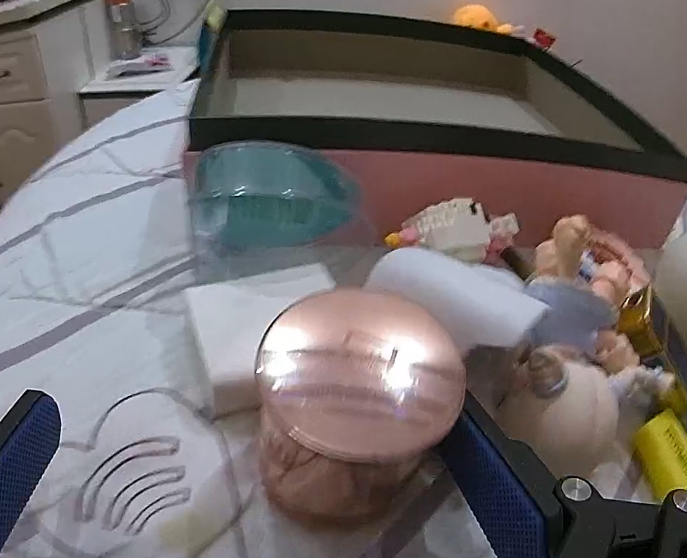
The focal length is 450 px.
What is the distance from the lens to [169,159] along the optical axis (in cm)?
23.5

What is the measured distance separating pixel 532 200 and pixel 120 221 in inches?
7.59

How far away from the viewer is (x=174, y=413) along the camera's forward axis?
0.126m

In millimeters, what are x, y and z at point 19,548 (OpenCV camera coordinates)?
(-83, 77, 83)

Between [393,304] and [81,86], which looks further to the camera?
[81,86]

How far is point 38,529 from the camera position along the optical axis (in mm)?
89

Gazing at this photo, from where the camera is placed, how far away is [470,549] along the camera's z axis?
108 mm

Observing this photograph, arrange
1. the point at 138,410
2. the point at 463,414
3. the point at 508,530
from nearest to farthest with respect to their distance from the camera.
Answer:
the point at 508,530, the point at 463,414, the point at 138,410

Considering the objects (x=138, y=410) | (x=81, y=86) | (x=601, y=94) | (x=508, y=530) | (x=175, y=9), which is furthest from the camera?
(x=175, y=9)

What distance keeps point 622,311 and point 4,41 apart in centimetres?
122.4

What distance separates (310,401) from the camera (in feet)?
0.283

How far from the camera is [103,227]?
0.185 metres

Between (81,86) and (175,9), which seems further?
(175,9)

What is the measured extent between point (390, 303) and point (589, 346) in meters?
0.071

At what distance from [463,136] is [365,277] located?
7.0cm

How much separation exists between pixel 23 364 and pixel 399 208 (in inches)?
6.29

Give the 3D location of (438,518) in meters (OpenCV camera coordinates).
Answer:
(0.030, 0.067, 0.114)

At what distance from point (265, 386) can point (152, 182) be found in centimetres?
16.8

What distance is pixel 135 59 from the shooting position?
3.863 feet

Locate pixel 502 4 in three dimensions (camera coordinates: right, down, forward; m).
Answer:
(0.561, -0.852, 1.202)

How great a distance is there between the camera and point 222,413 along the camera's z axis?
0.126 m

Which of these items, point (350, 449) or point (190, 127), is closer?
point (350, 449)

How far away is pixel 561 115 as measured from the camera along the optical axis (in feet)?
1.086
